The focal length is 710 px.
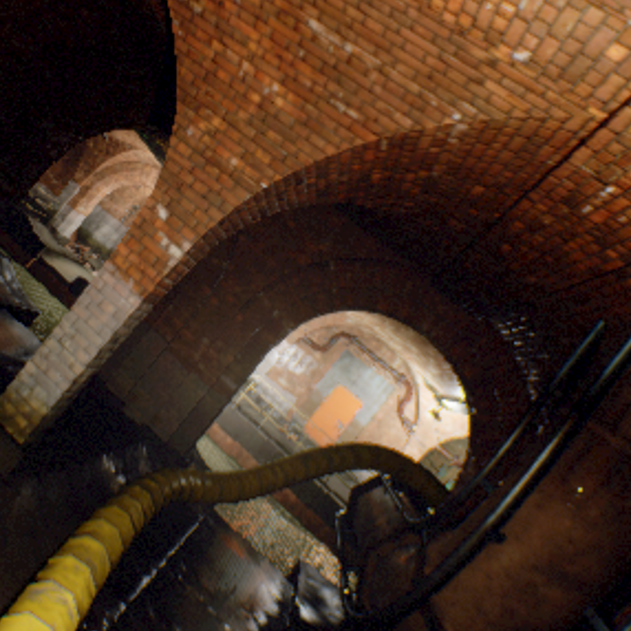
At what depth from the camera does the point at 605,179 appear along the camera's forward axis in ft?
15.0

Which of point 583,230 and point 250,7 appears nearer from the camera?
point 250,7

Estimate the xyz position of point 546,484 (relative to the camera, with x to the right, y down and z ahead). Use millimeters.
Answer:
(1663, 1200, 6164)

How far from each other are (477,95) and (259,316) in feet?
21.4

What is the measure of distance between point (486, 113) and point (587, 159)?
2.09 feet

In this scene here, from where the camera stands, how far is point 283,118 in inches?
214

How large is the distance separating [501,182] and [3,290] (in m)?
10.1

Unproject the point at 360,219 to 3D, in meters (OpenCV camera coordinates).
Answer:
(0.60, -1.43, 10.39)

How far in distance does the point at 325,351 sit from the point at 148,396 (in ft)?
50.2

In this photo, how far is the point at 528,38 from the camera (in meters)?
3.88

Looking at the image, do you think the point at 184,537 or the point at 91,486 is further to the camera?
the point at 184,537

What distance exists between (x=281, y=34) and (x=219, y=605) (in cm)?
660

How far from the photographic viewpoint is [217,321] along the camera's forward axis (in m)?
10.8

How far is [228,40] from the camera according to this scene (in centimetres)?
529

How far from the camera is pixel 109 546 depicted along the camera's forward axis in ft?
18.5

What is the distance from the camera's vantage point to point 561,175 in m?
4.87

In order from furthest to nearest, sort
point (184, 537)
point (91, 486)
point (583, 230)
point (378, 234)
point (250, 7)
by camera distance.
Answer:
point (378, 234) > point (184, 537) > point (91, 486) > point (583, 230) > point (250, 7)

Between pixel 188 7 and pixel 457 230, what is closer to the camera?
pixel 188 7

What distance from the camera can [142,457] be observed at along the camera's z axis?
9.80m

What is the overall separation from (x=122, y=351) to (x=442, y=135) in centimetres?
712

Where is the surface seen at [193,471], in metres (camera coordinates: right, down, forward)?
(-1.67, 1.98, 9.66)

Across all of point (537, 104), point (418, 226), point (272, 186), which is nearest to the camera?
point (537, 104)

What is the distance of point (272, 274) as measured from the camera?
35.5 feet
